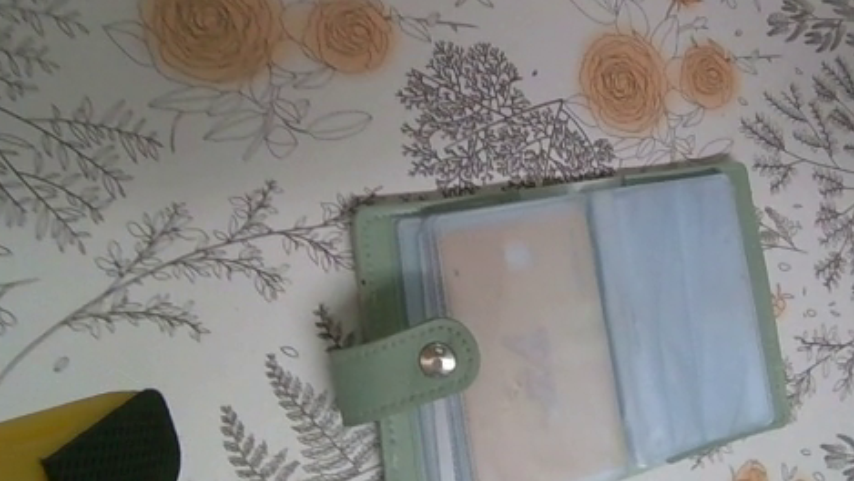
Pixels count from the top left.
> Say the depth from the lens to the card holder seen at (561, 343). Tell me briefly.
Close to 9.3 inches.
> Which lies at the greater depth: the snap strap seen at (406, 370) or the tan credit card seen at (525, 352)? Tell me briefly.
The tan credit card is deeper.
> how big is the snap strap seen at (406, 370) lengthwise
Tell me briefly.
1.7 inches or so.
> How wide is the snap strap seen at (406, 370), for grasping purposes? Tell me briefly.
0.8 inches wide.
